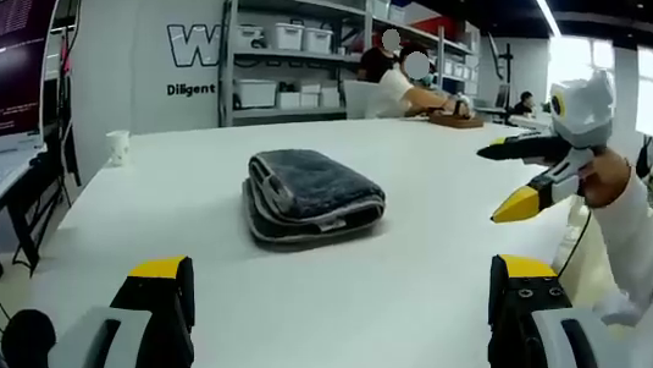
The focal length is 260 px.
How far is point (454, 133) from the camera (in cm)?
122.8
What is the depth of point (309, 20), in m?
2.982
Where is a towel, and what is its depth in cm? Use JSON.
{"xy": [313, 195], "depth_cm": 32.6}
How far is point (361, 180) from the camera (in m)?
0.366
